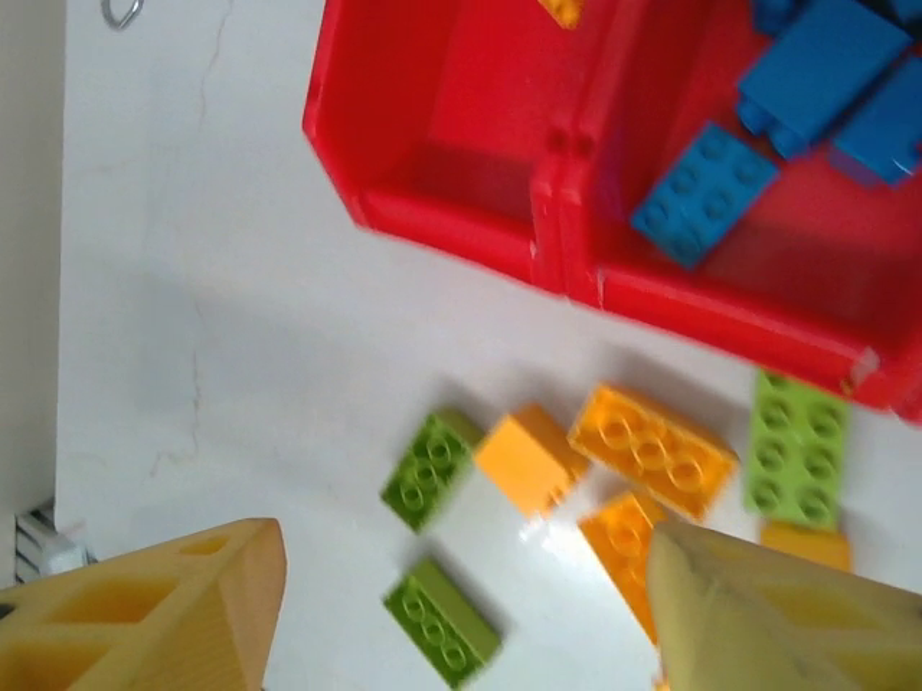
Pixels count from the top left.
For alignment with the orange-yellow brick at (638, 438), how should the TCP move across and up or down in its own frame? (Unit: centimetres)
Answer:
7.4 to the right and 7.1 down
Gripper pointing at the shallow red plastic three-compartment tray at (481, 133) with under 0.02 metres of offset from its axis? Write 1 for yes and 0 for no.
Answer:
0
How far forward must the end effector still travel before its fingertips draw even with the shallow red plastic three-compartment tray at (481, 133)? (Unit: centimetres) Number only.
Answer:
23.2
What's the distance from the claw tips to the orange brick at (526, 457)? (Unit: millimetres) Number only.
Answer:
167
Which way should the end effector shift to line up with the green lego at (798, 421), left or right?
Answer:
right
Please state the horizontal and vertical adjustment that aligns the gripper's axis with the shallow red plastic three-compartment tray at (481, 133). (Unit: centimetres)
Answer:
0.8 to the right and 4.0 up
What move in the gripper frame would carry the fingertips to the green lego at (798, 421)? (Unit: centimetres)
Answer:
12.7 to the right, 4.9 down and 11.0 forward
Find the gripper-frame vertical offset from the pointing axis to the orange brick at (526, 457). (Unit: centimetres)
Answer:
8.8 down
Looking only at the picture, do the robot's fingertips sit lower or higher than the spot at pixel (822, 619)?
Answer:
higher
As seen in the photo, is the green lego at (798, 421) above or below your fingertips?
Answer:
above
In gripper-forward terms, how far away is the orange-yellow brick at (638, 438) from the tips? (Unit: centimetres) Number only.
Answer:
12.9
